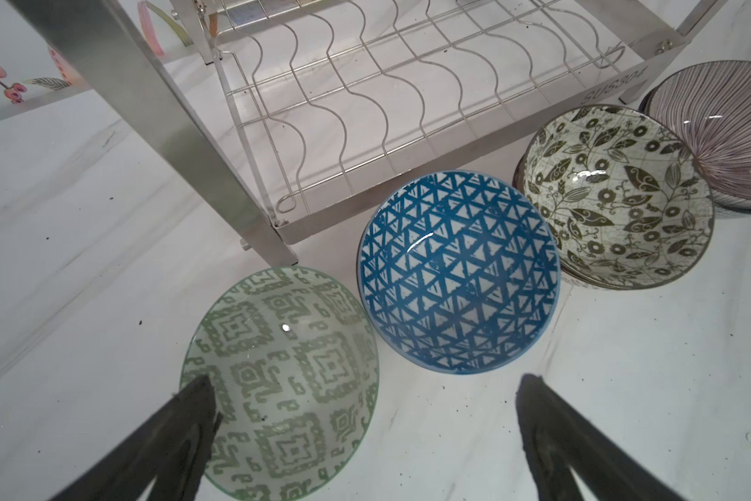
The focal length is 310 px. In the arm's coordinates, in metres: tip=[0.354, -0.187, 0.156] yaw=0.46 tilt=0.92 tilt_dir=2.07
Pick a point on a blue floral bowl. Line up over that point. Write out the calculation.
Blue floral bowl: pixel (457, 250)
Where the gripper would land: (371, 388)
Error right in the image ≈ 0.066 m
Error up in the image ≈ 0.086 m
Image right, in the arm's axes = (cos(yaw), sin(yaw)) = (cos(0.46), sin(0.46)) = (0.896, 0.444)
Image up, in the arm's axes = (-sin(yaw), cos(yaw)) = (-0.444, 0.896)
Move = error right × image right + error up × image up = 0.066 × (0.896, 0.444) + 0.086 × (-0.444, 0.896) = (0.021, 0.106) m
Target = tip + move = (0.354, -0.187) + (0.021, 0.106) = (0.375, -0.081) m
Length of the move = √(0.021² + 0.106²) = 0.108 m
Lined up to begin with (within 0.02 m)? 0.108 ≥ 0.02, so no
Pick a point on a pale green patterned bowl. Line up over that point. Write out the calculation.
Pale green patterned bowl: pixel (283, 345)
Where the gripper would land: (371, 388)
Error right in the image ≈ -0.066 m
Error up in the image ≈ 0.026 m
Image right, in the arm's axes = (cos(yaw), sin(yaw)) = (cos(0.46), sin(0.46)) = (0.896, 0.444)
Image up, in the arm's axes = (-sin(yaw), cos(yaw)) = (-0.444, 0.896)
Move = error right × image right + error up × image up = -0.066 × (0.896, 0.444) + 0.026 × (-0.444, 0.896) = (-0.071, -0.006) m
Target = tip + move = (0.354, -0.187) + (-0.071, -0.006) = (0.283, -0.193) m
Length of the move = √((-0.071)² + (-0.006)²) = 0.071 m
Lined up to begin with (within 0.02 m)? 0.071 ≥ 0.02, so no
